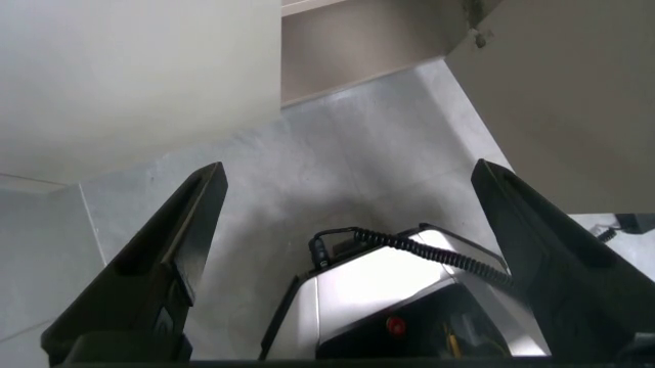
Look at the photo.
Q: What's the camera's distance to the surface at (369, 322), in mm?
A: About 497 millimetres.
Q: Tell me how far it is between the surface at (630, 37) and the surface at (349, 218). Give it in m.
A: About 0.529 metres.
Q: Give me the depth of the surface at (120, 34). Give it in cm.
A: About 23.7 centimetres.
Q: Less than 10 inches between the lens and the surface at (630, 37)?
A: No.
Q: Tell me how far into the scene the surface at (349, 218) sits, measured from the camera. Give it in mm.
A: About 740 millimetres.
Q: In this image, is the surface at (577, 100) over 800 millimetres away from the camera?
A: No.
